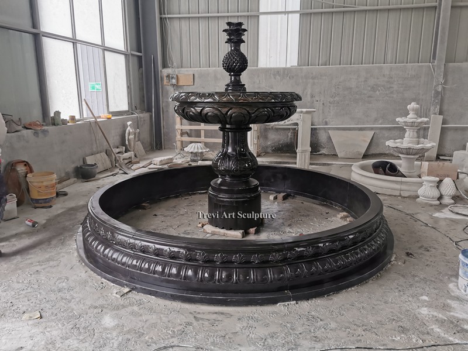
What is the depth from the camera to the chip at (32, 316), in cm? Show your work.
Opposite edges: (21, 317), (41, 316)
True span across the view ≈ 12.1 cm
Span in the image = √((41 - 21)² + (317 - 316)²) = 20 px
Focal length ≈ 370 px
Distance = focal length × true span / span in the image = 370 × 12.1 / 20 = 223.8 cm
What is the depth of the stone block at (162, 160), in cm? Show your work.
Opposite edges: (151, 162), (173, 159)
True span across the view ≈ 43.1 cm
Span in the image = √((173 - 151)² + (162 - 159)²) = 22 px
Distance = focal length × true span / span in the image = 370 × 43.1 / 22 = 724.9 cm
